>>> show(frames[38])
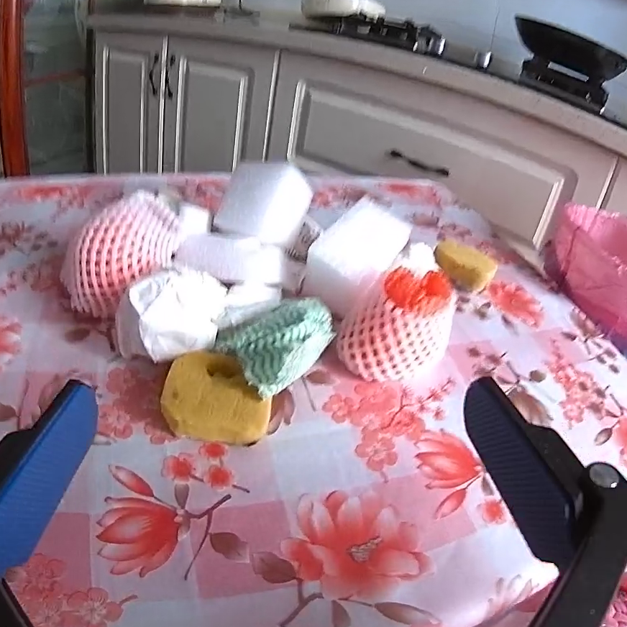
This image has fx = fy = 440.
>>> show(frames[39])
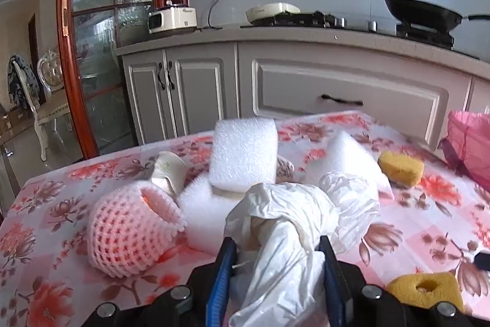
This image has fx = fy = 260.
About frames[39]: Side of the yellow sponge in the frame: right.
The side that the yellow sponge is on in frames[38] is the left.
